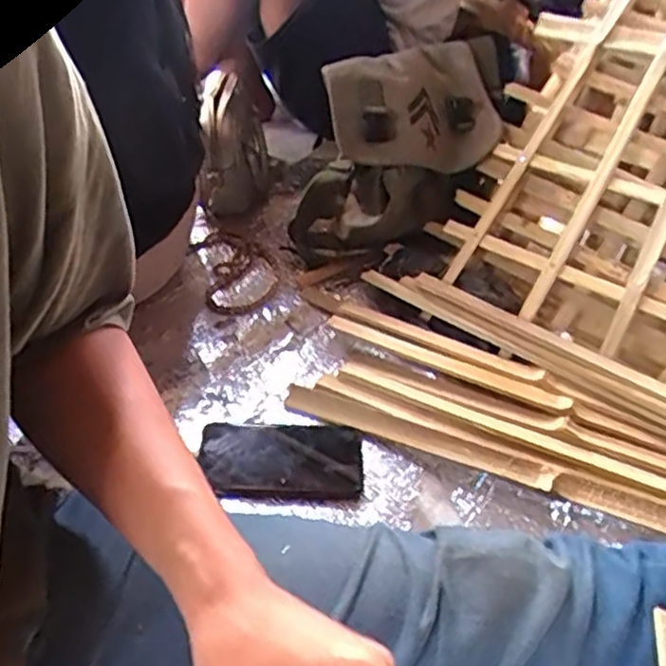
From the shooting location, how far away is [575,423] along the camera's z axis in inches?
28.13

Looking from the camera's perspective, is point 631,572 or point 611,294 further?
point 611,294

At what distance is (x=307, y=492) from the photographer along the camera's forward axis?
2.136 ft

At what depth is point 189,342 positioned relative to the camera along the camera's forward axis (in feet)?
2.517

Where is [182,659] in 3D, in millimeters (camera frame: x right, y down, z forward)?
(-92, 200, 419)

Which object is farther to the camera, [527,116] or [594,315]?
[527,116]

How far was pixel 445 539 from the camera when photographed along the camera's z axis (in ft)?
1.556

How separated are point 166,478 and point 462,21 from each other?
98.5cm

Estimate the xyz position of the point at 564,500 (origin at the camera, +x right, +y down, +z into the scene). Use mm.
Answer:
(221, 160, 652)

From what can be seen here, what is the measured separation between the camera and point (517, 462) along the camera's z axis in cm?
66.6

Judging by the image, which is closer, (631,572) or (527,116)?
(631,572)

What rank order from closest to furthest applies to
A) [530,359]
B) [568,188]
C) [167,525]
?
[167,525] → [530,359] → [568,188]

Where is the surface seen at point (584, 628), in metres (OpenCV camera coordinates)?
(0.174, 0.204, 0.472)

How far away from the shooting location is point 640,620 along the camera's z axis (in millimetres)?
485

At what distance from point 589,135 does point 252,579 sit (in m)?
0.739

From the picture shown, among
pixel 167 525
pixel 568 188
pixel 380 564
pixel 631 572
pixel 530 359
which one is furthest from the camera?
pixel 568 188

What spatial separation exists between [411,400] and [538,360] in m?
0.153

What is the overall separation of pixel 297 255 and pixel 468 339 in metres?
0.259

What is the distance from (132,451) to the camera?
0.381 metres

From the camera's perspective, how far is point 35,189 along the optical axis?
0.924ft

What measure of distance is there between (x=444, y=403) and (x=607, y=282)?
0.810ft

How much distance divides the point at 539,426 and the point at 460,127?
42.1 cm

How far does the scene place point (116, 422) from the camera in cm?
39.0
